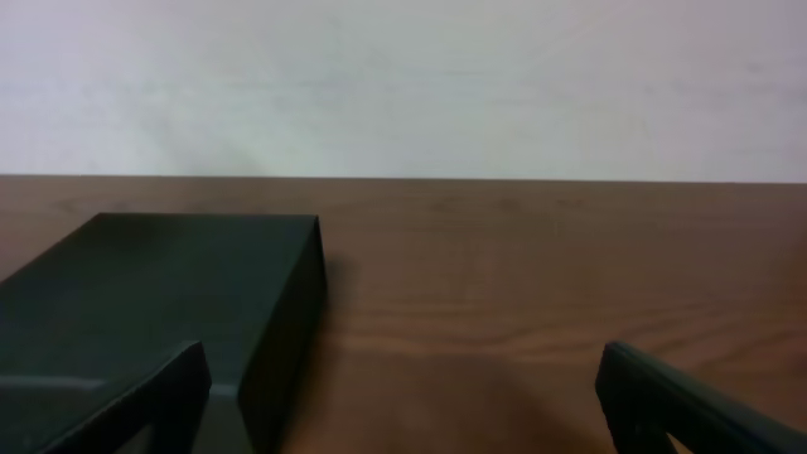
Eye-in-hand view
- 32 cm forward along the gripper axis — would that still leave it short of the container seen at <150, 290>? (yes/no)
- no
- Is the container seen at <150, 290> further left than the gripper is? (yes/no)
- yes
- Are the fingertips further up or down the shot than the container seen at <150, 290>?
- down
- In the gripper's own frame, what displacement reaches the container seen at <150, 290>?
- left by 16.5 cm; down by 7.9 cm; forward by 15.3 cm
